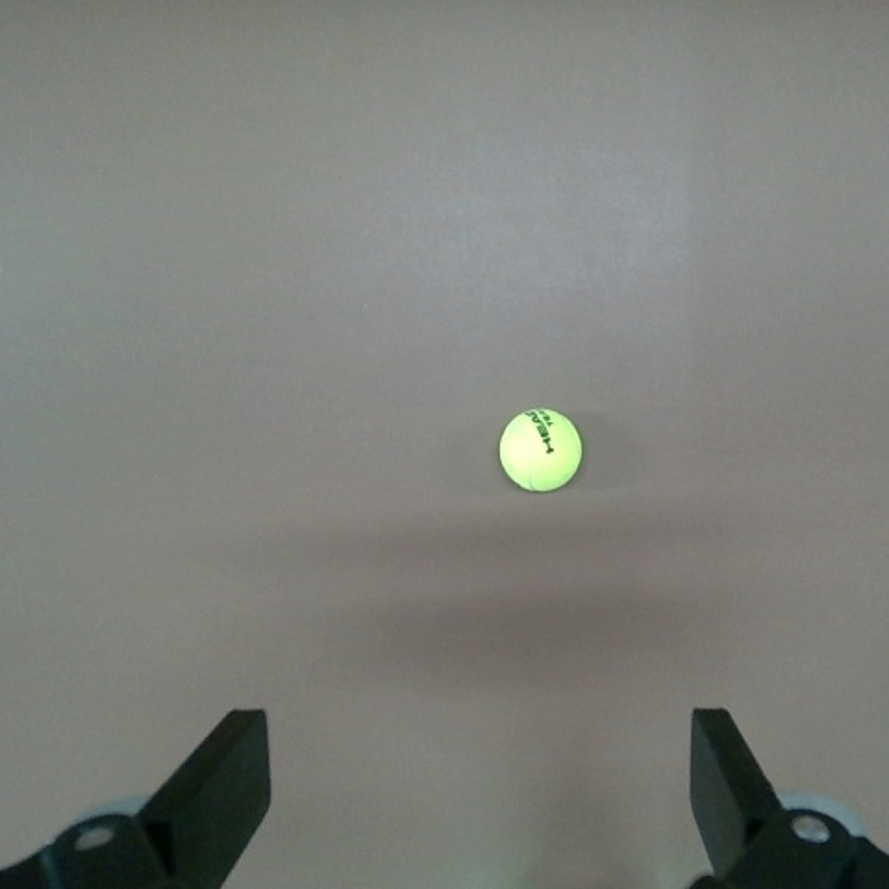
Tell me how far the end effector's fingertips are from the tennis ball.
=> About 39.7 cm
